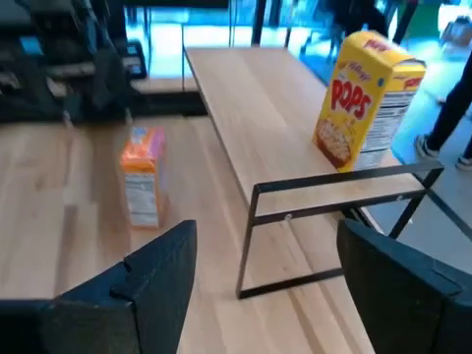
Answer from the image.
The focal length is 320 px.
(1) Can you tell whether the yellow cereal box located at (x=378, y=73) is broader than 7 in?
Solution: no
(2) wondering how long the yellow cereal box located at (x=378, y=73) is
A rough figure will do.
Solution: around 5 in
